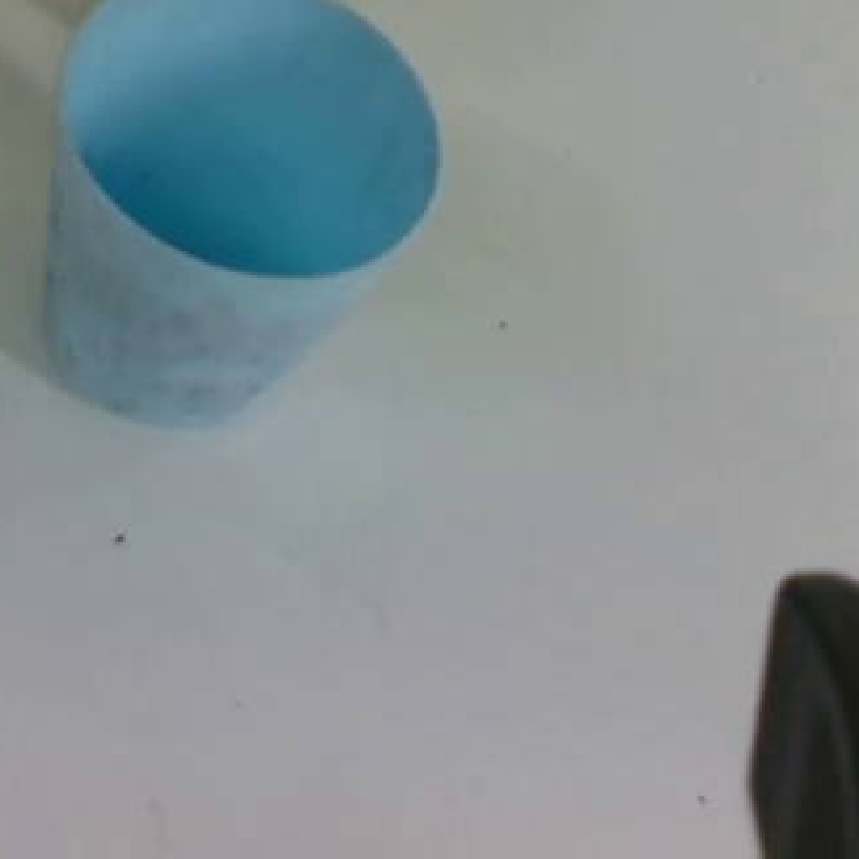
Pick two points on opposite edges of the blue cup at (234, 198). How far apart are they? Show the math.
Actual span ≈ 7.2 cm
Edge pixels: (53, 186), (423, 212)
Span in pixels = √((423 - 53)² + (212 - 186)²) = 371 px
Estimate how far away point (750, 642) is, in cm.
36.9
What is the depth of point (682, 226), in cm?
43.1
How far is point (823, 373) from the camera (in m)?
0.416
